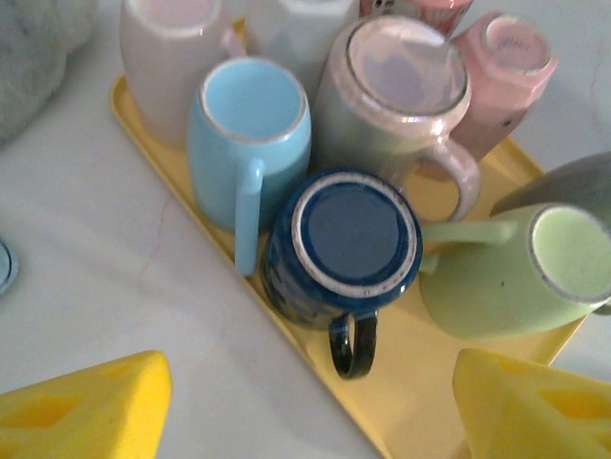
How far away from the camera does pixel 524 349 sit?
0.935 feet

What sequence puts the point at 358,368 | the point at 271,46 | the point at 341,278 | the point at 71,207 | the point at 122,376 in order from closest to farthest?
1. the point at 122,376
2. the point at 341,278
3. the point at 358,368
4. the point at 271,46
5. the point at 71,207

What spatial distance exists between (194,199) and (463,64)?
200mm

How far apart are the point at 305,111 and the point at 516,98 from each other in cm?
14.0

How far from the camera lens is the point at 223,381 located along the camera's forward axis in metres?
0.245

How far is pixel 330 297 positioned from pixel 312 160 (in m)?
0.112

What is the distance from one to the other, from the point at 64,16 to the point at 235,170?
0.622ft

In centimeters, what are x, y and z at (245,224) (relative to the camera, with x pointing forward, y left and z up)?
(21.1, 3.4, 0.3)

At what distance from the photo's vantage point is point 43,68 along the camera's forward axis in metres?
0.261

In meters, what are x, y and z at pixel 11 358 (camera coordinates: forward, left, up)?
(0.229, 0.181, -0.079)

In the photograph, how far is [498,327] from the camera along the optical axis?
0.229m

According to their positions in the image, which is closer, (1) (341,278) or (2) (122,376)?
(2) (122,376)

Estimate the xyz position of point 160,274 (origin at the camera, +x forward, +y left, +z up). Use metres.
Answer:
(0.261, 0.101, -0.032)

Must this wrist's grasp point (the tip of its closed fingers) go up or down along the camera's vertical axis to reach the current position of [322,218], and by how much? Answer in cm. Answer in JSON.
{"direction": "up", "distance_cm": 4.0}

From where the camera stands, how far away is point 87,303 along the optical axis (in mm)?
246

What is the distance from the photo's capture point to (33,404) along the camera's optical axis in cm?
6.9

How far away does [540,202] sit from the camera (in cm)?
26.8

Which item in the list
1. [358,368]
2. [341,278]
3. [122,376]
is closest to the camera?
[122,376]

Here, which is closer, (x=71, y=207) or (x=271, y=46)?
(x=271, y=46)

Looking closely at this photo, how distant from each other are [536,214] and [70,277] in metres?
0.292

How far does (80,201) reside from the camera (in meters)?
0.268

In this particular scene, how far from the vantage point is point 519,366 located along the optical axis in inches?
3.12

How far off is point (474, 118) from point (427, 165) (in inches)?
2.46

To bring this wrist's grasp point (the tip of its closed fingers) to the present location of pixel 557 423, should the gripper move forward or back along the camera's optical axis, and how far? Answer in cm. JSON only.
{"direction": "back", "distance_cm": 3.5}

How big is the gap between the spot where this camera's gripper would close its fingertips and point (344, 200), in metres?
0.127

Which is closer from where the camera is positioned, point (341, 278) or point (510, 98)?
point (341, 278)

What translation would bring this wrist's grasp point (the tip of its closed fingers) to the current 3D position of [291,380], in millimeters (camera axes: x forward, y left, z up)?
(159, 11, -67)
